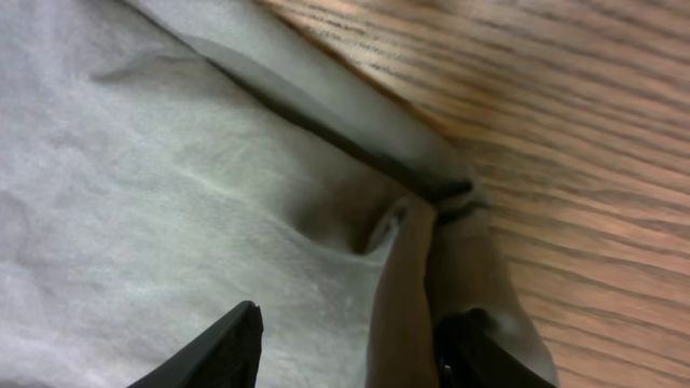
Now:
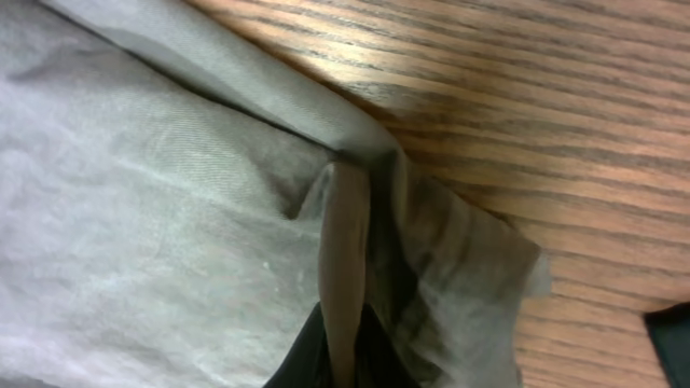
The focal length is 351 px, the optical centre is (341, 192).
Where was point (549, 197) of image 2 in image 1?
[634, 264]
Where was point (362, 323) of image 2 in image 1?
on the gripper
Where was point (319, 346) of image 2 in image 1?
on the gripper
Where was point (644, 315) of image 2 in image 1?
out of view
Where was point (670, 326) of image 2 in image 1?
out of view
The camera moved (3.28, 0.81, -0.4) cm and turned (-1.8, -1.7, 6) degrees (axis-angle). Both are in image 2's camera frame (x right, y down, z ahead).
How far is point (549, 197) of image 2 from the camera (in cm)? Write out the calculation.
Same point in image 1: (634, 264)
Lens distortion: small
Without the rotation = (634, 264) rotated by (1.8, 1.7, -6) degrees = (656, 222)
Shift in x = 656 − 549 = 107 px
Pixels from centre = 656 − 341 = 315 px
Depth = (focal length × move right − pixels from centre × move ahead) / shift = (351 × 3.28 − 315 × (-0.4)) / 107 = (1151.28 − (-126)) / 107 = 1277.28 / 107 = 11.9 cm
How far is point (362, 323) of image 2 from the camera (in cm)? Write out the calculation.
Same point in image 1: it moves with the camera, so can't triangulate
Depth by eye ≈ 7.7 cm
